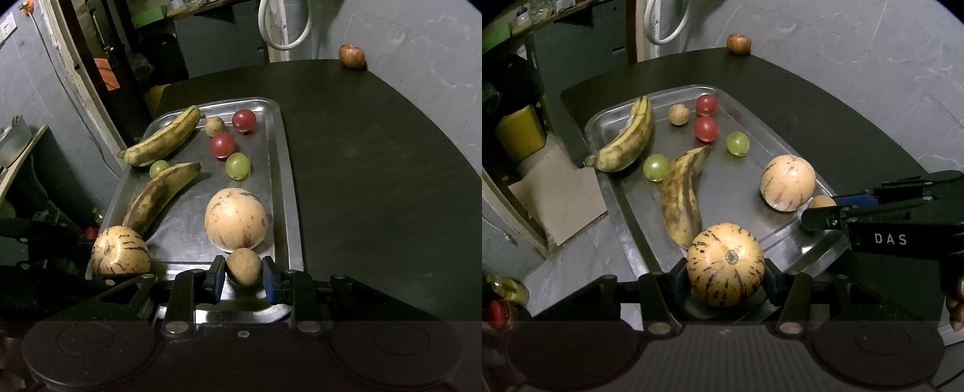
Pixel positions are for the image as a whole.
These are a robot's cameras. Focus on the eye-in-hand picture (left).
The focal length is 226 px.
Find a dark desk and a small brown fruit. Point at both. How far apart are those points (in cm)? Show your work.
Dark desk: at (377, 181), depth: about 21.9 cm
Small brown fruit: at (243, 267), depth: about 13.0 cm
Offset across the image: about 16.1 cm
Depth offset = 21.9 - 13.0 = 8.9 cm
Total distance = sqrt(offset across the image^2 + depth offset^2) = sqrt(16.1^2 + 8.9^2) = 18.4 cm
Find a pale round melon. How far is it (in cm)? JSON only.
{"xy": [235, 219], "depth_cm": 16.3}
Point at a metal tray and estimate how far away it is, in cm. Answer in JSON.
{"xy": [286, 187], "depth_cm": 21.1}
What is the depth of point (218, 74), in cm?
45.6
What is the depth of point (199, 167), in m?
0.24
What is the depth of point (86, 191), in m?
0.95
